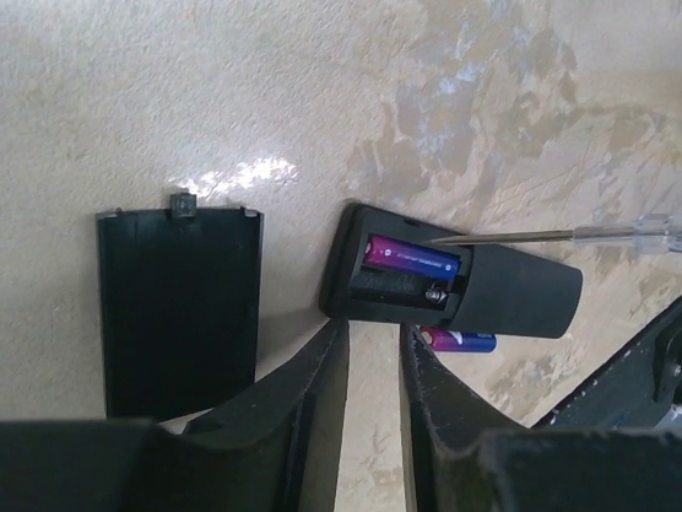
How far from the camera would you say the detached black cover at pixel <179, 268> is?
118 mm
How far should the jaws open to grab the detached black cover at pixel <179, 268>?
39 mm
